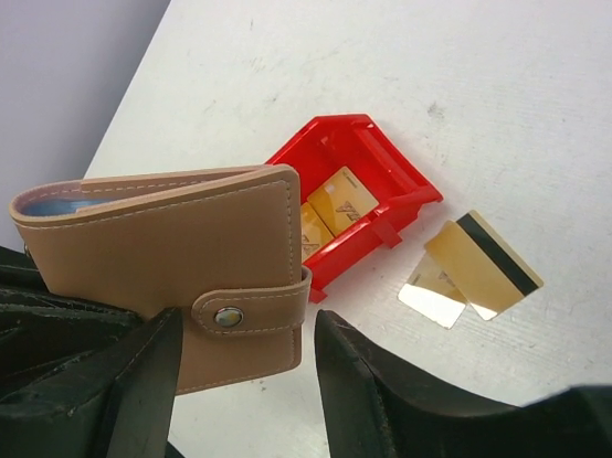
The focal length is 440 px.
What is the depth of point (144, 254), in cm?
12.4
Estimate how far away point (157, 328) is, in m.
0.119
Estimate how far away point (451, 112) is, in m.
0.414
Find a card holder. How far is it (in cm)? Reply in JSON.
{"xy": [203, 243], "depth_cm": 12.4}
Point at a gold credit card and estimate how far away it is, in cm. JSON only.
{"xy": [493, 276], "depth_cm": 36.3}
